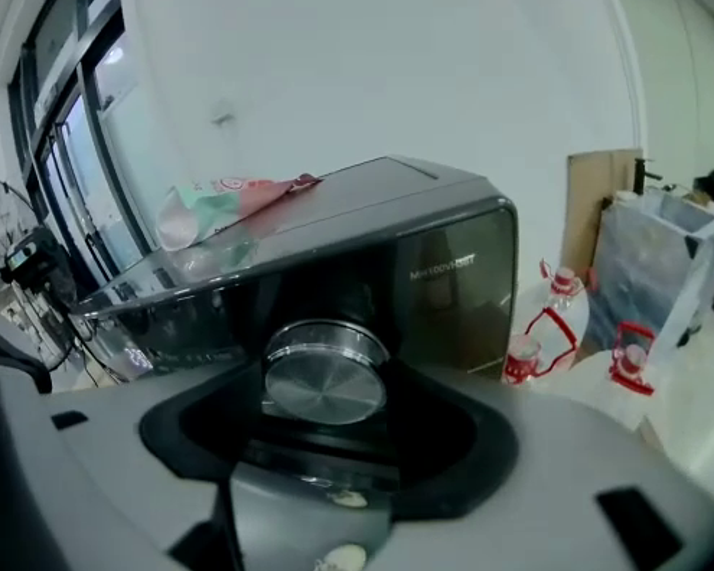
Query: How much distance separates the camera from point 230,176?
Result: Point 230,176 sits about 740 millimetres away.
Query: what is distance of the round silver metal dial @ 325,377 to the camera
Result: That's 92 millimetres.
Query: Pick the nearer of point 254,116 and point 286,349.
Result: The closer one is point 286,349.
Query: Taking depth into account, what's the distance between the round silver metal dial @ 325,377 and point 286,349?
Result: roughly 21 millimetres
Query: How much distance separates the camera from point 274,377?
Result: 93 millimetres or so.
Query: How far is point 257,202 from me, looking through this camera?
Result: 267 millimetres, roughly.
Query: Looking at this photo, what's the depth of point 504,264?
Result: Around 90 millimetres.
